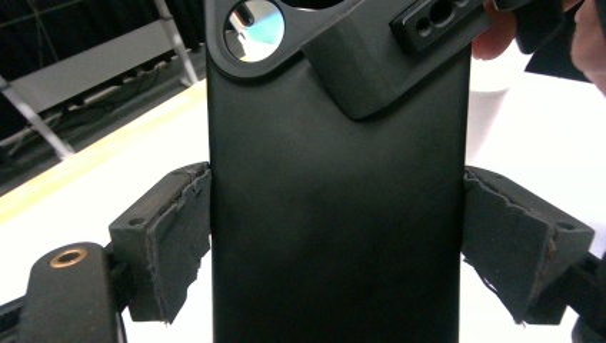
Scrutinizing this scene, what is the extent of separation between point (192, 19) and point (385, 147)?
94.40 inches

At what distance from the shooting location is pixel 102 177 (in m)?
0.36

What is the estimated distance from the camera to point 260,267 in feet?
0.30

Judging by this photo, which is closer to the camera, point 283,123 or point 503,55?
point 283,123

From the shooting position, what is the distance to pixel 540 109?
0.33 meters

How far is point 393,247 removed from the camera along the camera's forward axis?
8.7 cm

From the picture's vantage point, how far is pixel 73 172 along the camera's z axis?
404 mm

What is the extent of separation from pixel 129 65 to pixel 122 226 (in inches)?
70.49

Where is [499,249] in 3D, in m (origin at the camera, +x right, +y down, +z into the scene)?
(0.048, 0.019, 0.075)

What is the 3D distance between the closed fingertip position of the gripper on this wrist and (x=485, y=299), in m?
0.17

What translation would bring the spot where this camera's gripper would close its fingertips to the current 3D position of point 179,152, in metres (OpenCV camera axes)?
(-0.158, -0.026, 0.259)

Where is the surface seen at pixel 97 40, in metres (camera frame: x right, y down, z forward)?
(-0.970, -0.622, 1.455)

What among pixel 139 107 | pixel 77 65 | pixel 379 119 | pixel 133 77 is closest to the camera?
pixel 379 119

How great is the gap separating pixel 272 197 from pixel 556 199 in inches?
10.71

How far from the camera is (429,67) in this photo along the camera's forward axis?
68 mm

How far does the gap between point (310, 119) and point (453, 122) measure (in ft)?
0.13

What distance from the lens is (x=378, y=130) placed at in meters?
0.08

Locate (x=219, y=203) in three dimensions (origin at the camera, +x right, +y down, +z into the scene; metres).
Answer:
(-0.024, 0.009, 0.090)

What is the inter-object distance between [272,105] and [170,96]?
193.1cm

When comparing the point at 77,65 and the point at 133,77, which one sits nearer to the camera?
the point at 77,65

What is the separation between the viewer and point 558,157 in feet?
0.93

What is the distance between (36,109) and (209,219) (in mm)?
1721

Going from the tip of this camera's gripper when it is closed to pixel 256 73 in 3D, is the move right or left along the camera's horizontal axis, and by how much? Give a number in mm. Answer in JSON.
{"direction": "left", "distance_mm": 22}

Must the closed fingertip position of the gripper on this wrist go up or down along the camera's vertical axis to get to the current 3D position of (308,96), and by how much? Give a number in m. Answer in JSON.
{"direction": "up", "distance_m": 0.022}

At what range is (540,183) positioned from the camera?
265 millimetres

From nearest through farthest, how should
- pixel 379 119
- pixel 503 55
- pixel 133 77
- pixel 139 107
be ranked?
pixel 379 119 < pixel 503 55 < pixel 139 107 < pixel 133 77

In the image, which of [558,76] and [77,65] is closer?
[558,76]
